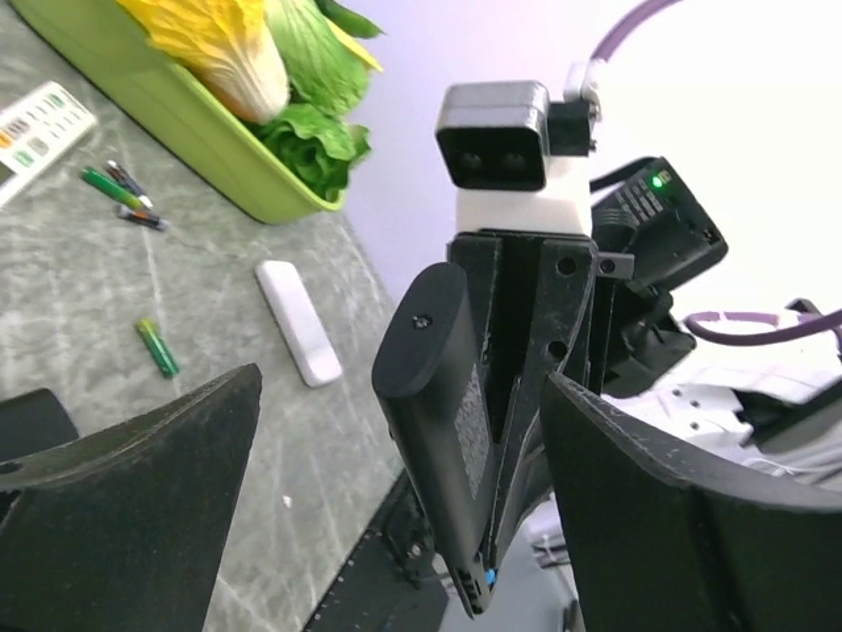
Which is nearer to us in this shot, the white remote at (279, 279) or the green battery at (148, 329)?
The green battery
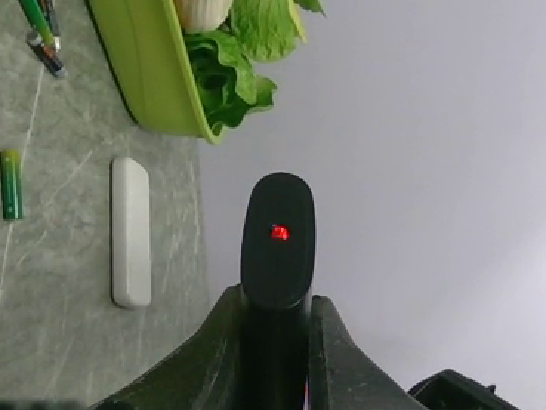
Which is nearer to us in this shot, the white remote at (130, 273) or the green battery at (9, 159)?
The green battery
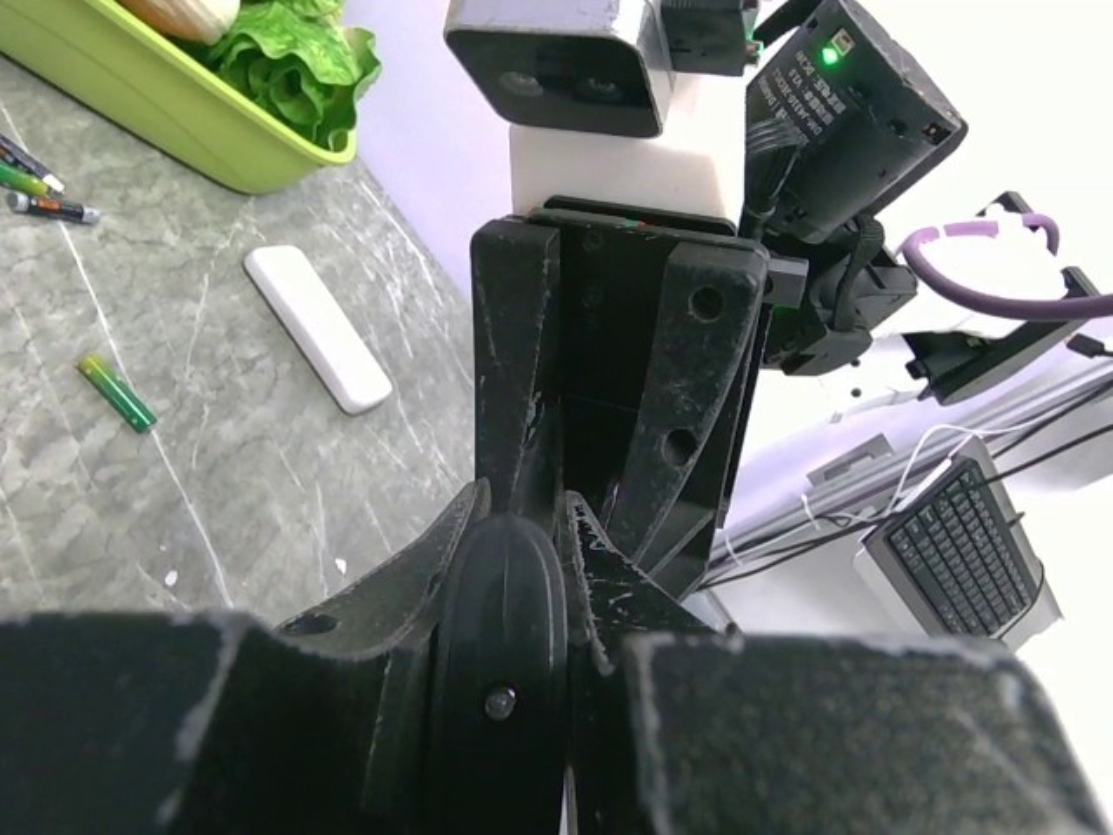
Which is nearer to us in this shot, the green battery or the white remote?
The green battery
